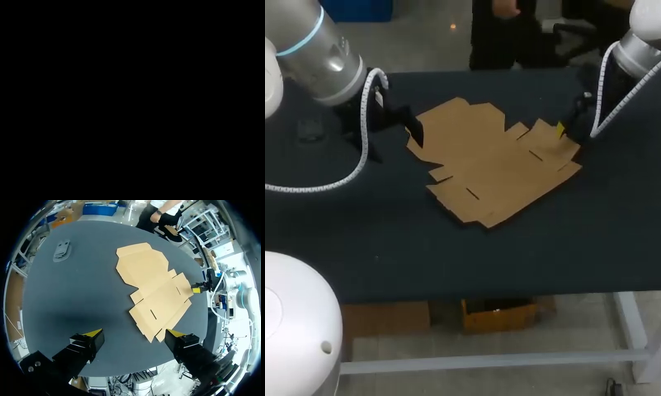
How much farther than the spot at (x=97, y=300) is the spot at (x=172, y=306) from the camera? 11.1 cm
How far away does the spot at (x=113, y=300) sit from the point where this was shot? 26.6 cm
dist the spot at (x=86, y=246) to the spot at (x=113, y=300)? 24.4 cm
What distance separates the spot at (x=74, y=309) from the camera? 21.4 cm
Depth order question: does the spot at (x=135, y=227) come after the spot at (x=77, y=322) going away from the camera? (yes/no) yes
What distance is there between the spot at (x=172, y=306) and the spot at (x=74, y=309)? 38.2 cm
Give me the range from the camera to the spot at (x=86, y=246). 24.9 cm
